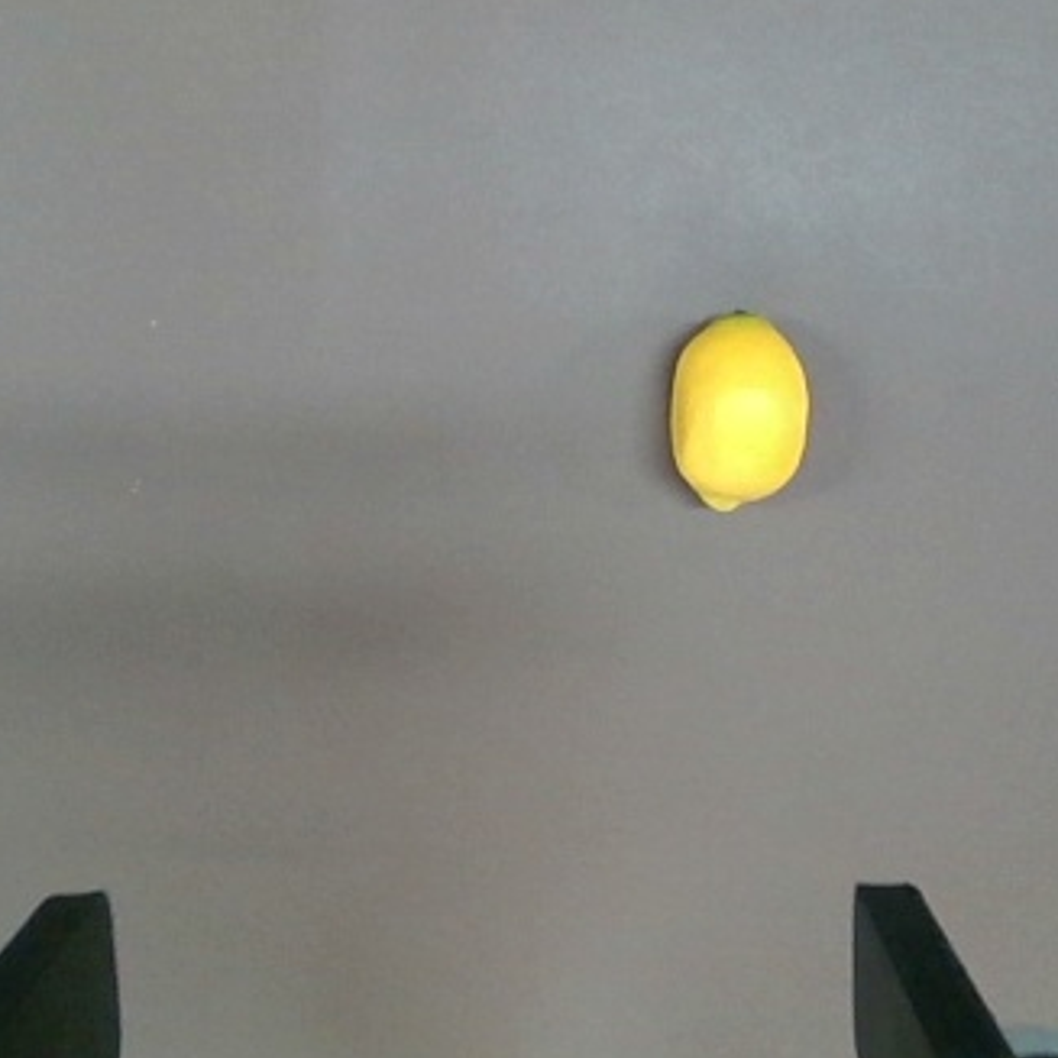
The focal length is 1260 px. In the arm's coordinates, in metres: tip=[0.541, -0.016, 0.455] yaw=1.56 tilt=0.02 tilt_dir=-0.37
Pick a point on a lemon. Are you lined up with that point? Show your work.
Lemon: at (742, 399)
Where the gripper would land: (543, 451)
Gap right in the image: about 0.089 m
Gap up in the image: about 0.030 m
Image right, in the arm's axes = (cos(yaw), sin(yaw)) = (cos(1.56), sin(1.56)) = (0.011, 1.000)
Image up, in the arm's axes = (-sin(yaw), cos(yaw)) = (-1.000, 0.011)
Move = gap right * image right + gap up * image up = 0.089 * (0.011, 1.000) + 0.030 * (-1.000, 0.011) = (-0.029, 0.089) m
New position = tip + move = (0.541, -0.016) + (-0.029, 0.089) = (0.512, 0.073) m
Length of the move = sqrt((-0.029)^2 + 0.089^2) = 0.094 m
Lined up (within 0.02 m)? 0.094 >= 0.02, so no
